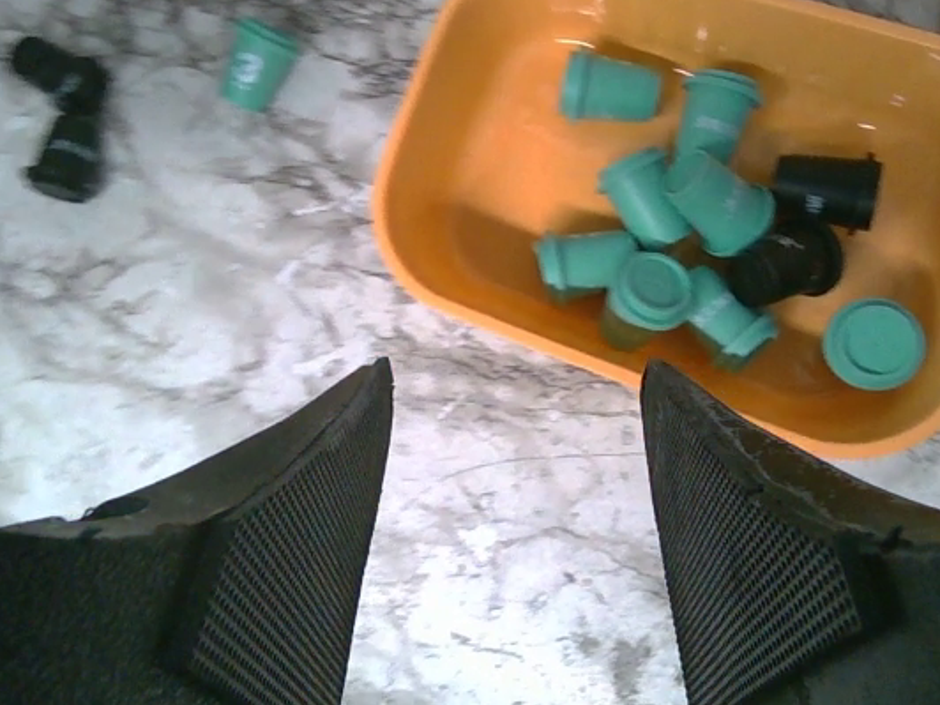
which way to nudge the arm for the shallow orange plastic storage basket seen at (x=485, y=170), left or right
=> In this image, the shallow orange plastic storage basket seen at (x=485, y=170) sits on the gripper's left.
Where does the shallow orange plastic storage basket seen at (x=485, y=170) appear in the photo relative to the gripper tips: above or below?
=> The shallow orange plastic storage basket seen at (x=485, y=170) appears above the gripper tips in the photo.
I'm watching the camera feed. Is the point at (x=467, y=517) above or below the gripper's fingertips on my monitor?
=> In the image, the point at (x=467, y=517) is below the gripper's fingertips.
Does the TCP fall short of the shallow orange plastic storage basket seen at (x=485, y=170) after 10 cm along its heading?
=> Yes
